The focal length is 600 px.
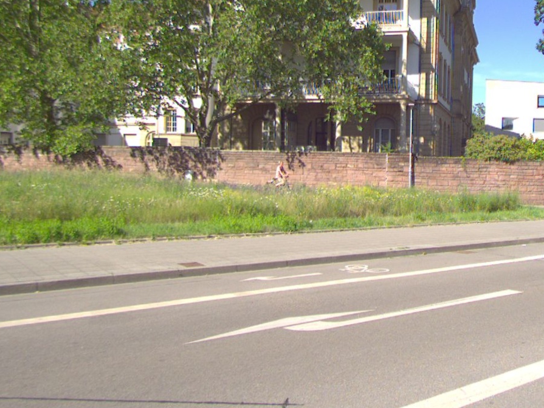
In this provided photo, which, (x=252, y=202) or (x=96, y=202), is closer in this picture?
(x=96, y=202)

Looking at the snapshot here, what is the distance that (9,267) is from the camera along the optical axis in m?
9.25

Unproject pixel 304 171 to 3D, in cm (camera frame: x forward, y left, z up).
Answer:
(3107, -172, 159)

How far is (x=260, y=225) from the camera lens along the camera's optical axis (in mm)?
13925

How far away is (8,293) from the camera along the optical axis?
26.9 feet

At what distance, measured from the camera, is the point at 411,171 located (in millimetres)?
29065

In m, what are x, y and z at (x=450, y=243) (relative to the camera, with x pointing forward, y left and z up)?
(13.09, -3.98, -0.85)

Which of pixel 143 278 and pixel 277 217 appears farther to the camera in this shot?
pixel 277 217

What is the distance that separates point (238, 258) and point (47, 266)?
9.58 feet

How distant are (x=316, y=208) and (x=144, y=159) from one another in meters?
19.9

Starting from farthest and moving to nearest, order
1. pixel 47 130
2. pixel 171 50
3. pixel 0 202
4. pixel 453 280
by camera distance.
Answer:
1. pixel 47 130
2. pixel 171 50
3. pixel 0 202
4. pixel 453 280

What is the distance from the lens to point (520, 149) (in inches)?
1154

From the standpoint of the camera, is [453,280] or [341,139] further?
[341,139]

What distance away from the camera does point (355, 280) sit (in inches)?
354

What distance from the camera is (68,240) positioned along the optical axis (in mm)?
11626

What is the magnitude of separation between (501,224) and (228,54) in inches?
596

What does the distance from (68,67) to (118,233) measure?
68.2ft

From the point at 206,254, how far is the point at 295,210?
20.5 feet

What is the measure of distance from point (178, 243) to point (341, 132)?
29.8 meters

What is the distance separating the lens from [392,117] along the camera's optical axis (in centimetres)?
4230

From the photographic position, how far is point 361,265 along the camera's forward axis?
1062 cm

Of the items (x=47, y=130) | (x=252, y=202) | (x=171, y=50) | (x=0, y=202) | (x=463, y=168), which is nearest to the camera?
(x=0, y=202)

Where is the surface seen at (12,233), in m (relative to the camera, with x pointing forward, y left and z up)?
(11.36, 4.51, -0.50)
